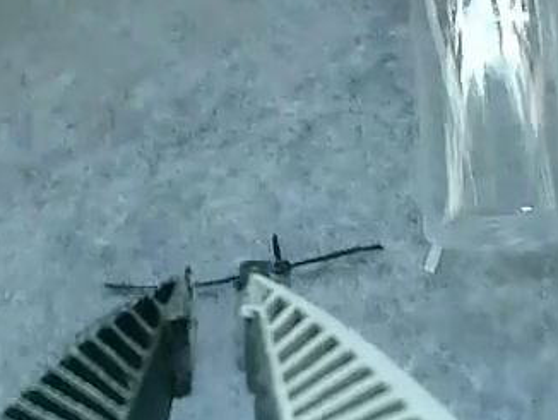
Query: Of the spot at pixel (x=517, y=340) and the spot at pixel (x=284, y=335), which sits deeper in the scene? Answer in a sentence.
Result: Of the spot at pixel (x=517, y=340) and the spot at pixel (x=284, y=335), the one farther from the camera is the spot at pixel (x=517, y=340).
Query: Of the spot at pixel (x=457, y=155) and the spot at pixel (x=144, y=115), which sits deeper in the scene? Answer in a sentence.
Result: Of the spot at pixel (x=457, y=155) and the spot at pixel (x=144, y=115), the one farther from the camera is the spot at pixel (x=144, y=115).
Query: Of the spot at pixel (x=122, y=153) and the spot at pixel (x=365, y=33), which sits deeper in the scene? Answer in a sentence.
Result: Of the spot at pixel (x=122, y=153) and the spot at pixel (x=365, y=33), the one farther from the camera is the spot at pixel (x=122, y=153).
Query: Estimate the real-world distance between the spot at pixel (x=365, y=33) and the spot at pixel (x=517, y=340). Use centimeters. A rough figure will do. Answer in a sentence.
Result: The segment joining the spot at pixel (x=365, y=33) and the spot at pixel (x=517, y=340) has a length of 11 cm.
